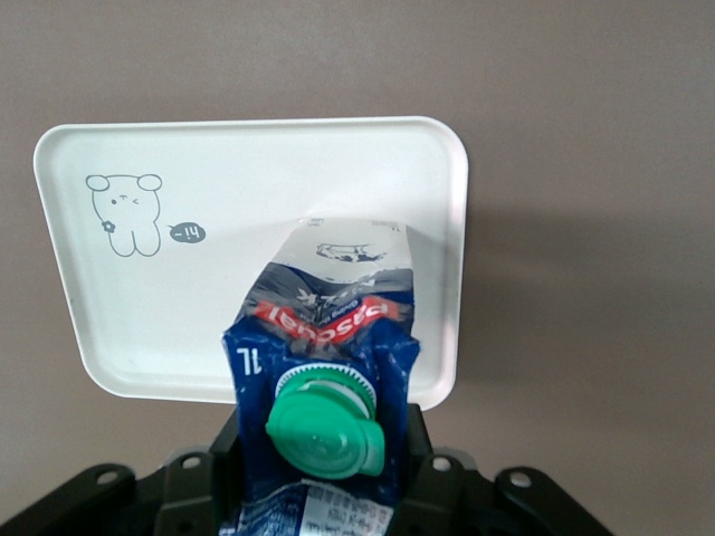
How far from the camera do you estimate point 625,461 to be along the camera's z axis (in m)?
0.347

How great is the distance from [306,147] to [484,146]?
4.67 inches

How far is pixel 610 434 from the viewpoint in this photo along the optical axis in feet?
1.118

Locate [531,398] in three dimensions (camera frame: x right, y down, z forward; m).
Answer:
(0.134, 0.101, 0.337)

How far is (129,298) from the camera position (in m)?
0.345

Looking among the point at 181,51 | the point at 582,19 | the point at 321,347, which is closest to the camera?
the point at 321,347

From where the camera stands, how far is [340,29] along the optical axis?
10.70 inches

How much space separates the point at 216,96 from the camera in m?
0.292

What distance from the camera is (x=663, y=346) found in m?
0.314

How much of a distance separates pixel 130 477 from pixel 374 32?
267 mm

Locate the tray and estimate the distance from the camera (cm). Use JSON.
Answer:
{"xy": [223, 302], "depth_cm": 33.6}

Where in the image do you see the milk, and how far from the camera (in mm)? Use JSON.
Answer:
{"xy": [324, 324], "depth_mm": 129}

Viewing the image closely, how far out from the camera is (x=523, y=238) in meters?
0.300

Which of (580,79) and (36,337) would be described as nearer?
(580,79)

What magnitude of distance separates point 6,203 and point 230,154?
0.189 m

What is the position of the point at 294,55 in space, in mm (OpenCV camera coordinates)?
(-43, -139, 279)

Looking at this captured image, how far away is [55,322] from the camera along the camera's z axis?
36.0cm

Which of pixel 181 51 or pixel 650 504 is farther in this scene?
pixel 650 504

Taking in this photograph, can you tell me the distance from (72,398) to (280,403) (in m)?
0.368
